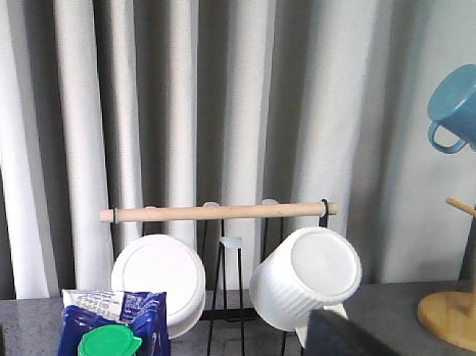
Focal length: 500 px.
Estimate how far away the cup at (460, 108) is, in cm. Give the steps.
Actual size ≈ 8.8 cm
Edge pixels: (460, 66), (460, 148)
Size in pixels = 148 - 66 = 82 px
Depth = focal length * actual size / size in pixels = 500 * 8.8 / 82 = 53.7 cm
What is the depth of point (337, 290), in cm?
45.2
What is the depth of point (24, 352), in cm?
58.9
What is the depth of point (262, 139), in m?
0.633
